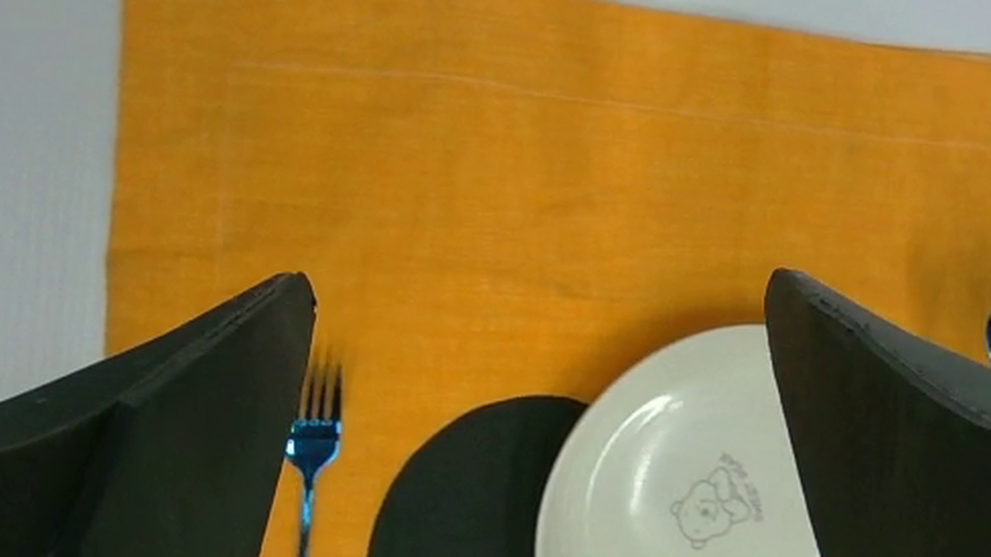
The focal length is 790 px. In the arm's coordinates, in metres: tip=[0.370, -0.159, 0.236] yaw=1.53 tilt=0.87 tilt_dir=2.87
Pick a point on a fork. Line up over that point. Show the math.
Fork: at (305, 513)
Where the gripper would land: (418, 221)
Offset right in the image ≈ -0.052 m
Offset up in the image ≈ -0.130 m
Image right, in the arm's axes = (cos(yaw), sin(yaw)) = (cos(1.53), sin(1.53)) = (0.041, 0.999)
Image up, in the arm's axes = (-sin(yaw), cos(yaw)) = (-0.999, 0.041)
Move = offset right × image right + offset up × image up = -0.052 × (0.041, 0.999) + (-0.130) × (-0.999, 0.041) = (0.128, -0.057) m
Goal = tip + move = (0.370, -0.159) + (0.128, -0.057) = (0.498, -0.216) m
Length of the move = √(0.128² + (-0.057)²) = 0.140 m
Lined up already (within 0.02 m)? 0.140 ≥ 0.02, so no
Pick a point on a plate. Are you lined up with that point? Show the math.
Plate: at (696, 513)
Where the gripper would land: (418, 221)
Offset right in the image ≈ 0.137 m
Offset up in the image ≈ -0.151 m
Image right, in the arm's axes = (cos(yaw), sin(yaw)) = (cos(1.53), sin(1.53)) = (0.041, 0.999)
Image up, in the arm's axes = (-sin(yaw), cos(yaw)) = (-0.999, 0.041)
Move = offset right × image right + offset up × image up = 0.137 × (0.041, 0.999) + (-0.151) × (-0.999, 0.041) = (0.156, 0.131) m
Goal = tip + move = (0.370, -0.159) + (0.156, 0.131) = (0.526, -0.028) m
Length of the move = √(0.156² + 0.131²) = 0.204 m
Lined up (within 0.02 m)? 0.204 ≥ 0.02, so no
